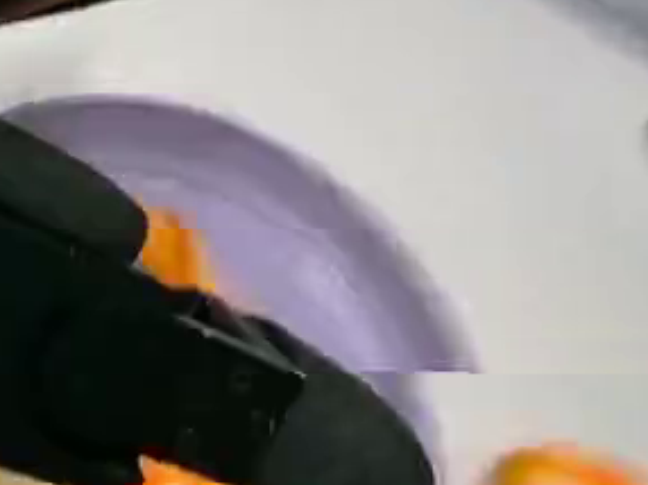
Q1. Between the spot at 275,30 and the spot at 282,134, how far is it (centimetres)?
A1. 5.7

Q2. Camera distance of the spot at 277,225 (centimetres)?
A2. 31.6

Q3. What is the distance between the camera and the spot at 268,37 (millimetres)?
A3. 377

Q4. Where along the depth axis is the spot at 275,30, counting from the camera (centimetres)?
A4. 38.1

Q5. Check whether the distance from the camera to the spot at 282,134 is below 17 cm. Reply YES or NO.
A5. NO

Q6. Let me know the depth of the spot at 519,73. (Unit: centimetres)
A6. 47.6

